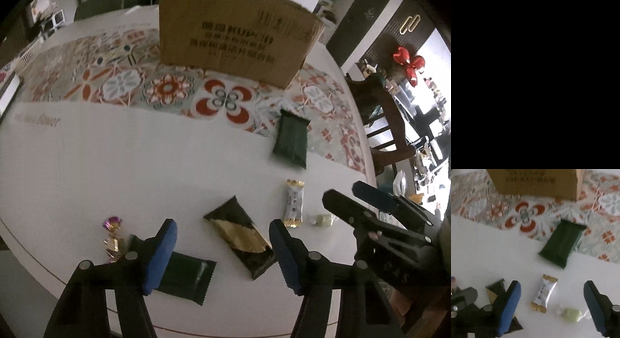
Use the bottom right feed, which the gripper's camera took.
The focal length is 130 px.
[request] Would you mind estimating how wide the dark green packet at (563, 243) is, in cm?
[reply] Approximately 4.8 cm
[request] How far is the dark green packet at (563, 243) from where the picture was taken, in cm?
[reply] Approximately 21.9 cm
